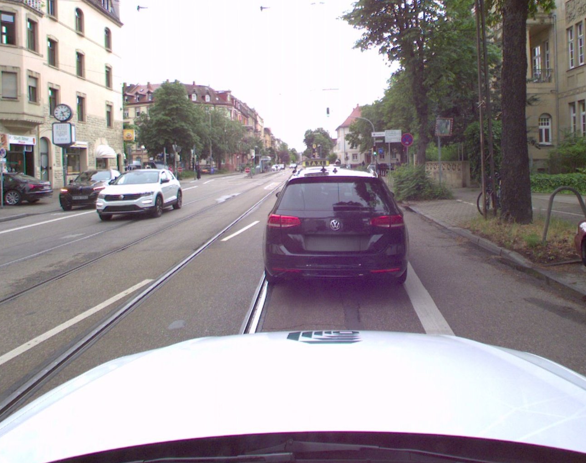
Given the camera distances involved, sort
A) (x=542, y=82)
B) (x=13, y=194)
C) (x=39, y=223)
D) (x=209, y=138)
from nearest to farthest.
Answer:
(x=39, y=223), (x=13, y=194), (x=542, y=82), (x=209, y=138)

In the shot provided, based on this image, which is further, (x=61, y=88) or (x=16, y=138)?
(x=61, y=88)

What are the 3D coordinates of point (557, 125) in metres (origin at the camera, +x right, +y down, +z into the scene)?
(14.98, -5.86, 23.51)

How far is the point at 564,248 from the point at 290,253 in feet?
16.5

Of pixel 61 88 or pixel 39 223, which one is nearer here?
pixel 39 223

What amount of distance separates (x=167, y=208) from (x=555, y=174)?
1623 centimetres

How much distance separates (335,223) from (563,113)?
24154 mm

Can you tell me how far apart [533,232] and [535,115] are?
19.3 metres

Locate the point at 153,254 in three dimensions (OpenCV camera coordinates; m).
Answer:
(-2.40, 0.35, 7.98)

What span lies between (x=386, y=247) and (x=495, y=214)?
20.7 feet

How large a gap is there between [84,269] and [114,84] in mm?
38830

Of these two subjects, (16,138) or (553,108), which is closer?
(553,108)

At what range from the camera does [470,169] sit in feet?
75.4

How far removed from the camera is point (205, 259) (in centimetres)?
739

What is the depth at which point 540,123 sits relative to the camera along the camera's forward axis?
1092 inches

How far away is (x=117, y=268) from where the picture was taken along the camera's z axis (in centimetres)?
706

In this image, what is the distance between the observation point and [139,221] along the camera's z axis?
12920mm

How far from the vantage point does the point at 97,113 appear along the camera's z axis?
37461 mm

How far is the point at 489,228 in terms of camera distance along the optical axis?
8.79m

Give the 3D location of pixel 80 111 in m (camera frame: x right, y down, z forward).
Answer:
(-16.87, -9.60, 35.22)

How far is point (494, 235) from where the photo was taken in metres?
8.41

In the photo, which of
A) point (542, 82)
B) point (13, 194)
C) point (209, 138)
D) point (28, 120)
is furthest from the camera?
point (209, 138)

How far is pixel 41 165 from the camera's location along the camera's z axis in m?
30.5
